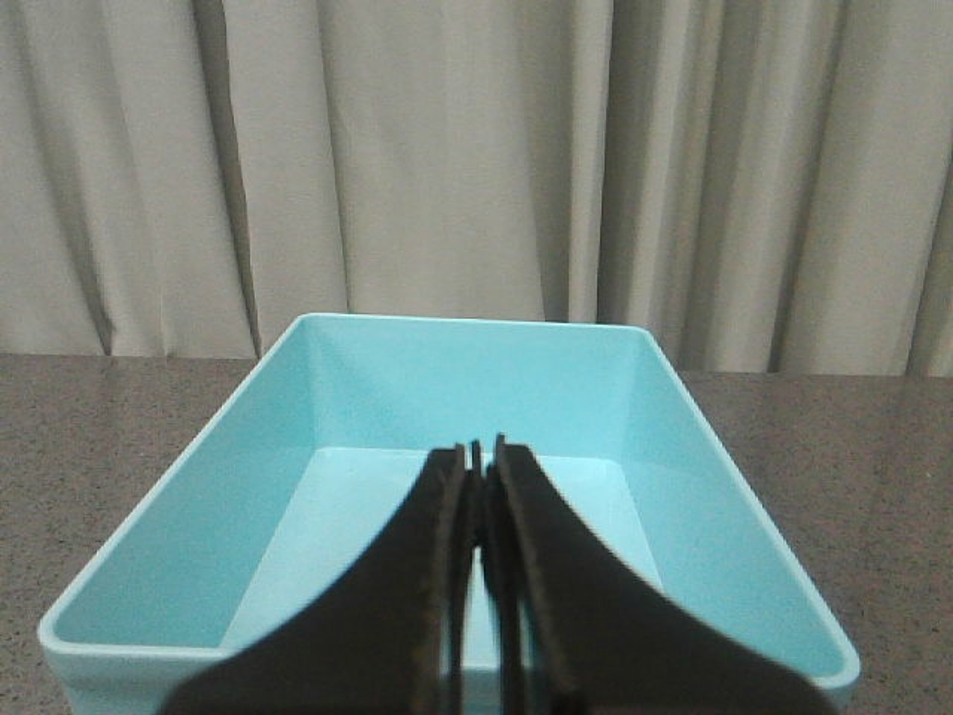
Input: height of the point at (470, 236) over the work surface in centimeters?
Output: 12.8 cm
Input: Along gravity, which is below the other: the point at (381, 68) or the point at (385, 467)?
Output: the point at (385, 467)
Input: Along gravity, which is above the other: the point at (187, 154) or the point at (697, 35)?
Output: the point at (697, 35)
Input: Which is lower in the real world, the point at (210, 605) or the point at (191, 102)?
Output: the point at (210, 605)
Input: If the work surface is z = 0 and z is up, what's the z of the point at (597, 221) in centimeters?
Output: 14.6 cm
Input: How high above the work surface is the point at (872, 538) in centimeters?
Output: 0.0 cm
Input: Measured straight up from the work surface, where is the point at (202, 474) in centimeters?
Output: 8.9 cm
